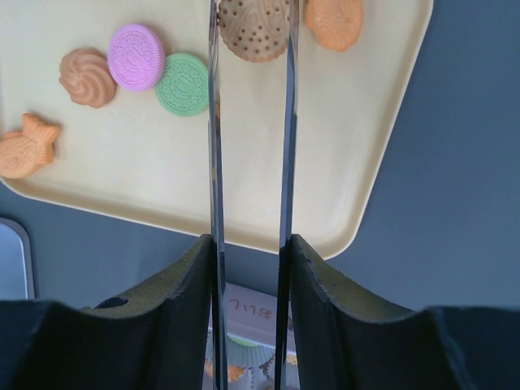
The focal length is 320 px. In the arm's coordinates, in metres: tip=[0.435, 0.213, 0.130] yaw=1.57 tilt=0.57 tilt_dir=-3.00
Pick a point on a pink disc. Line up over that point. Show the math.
Pink disc: at (136, 50)
Where the gripper would land: (266, 180)
Error right in the picture: about -0.092 m
Error up in the picture: about 0.095 m
Picture right, in the arm's axes = (cos(yaw), sin(yaw)) = (cos(1.57), sin(1.57)) = (0.001, 1.000)
Picture up, in the arm's axes = (-sin(yaw), cos(yaw)) = (-1.000, 0.001)
Move = error right * picture right + error up * picture up = -0.092 * (0.001, 1.000) + 0.095 * (-1.000, 0.001) = (-0.095, -0.092) m
New position = tip + move = (0.435, 0.213) + (-0.095, -0.092) = (0.340, 0.121) m
Length of the move = sqrt((-0.095)^2 + (-0.092)^2) = 0.132 m
Lined up before the move (within 0.02 m)? 0.132 >= 0.02, so no
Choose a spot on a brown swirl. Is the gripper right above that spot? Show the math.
Brown swirl: at (85, 77)
Where the gripper would land: (266, 180)
Error right in the picture: about -0.131 m
Error up in the picture: about 0.078 m
Picture right, in the arm's axes = (cos(yaw), sin(yaw)) = (cos(1.57), sin(1.57)) = (0.001, 1.000)
Picture up, in the arm's axes = (-sin(yaw), cos(yaw)) = (-1.000, 0.001)
Move = error right * picture right + error up * picture up = -0.131 * (0.001, 1.000) + 0.078 * (-1.000, 0.001) = (-0.078, -0.131) m
New position = tip + move = (0.435, 0.213) + (-0.078, -0.131) = (0.357, 0.082) m
Length of the move = sqrt((-0.078)^2 + (-0.131)^2) = 0.152 m
Lined up (within 0.02 m)? 0.152 >= 0.02, so no
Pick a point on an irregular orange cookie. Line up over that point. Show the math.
Irregular orange cookie: at (26, 149)
Where the gripper would land: (266, 180)
Error right in the picture: about -0.190 m
Error up in the picture: about 0.024 m
Picture right, in the arm's axes = (cos(yaw), sin(yaw)) = (cos(1.57), sin(1.57)) = (0.001, 1.000)
Picture up, in the arm's axes = (-sin(yaw), cos(yaw)) = (-1.000, 0.001)
Move = error right * picture right + error up * picture up = -0.190 * (0.001, 1.000) + 0.024 * (-1.000, 0.001) = (-0.024, -0.190) m
New position = tip + move = (0.435, 0.213) + (-0.024, -0.190) = (0.411, 0.023) m
Length of the move = sqrt((-0.024)^2 + (-0.190)^2) = 0.192 m
Lined up before the move (within 0.02 m)? 0.192 >= 0.02, so no
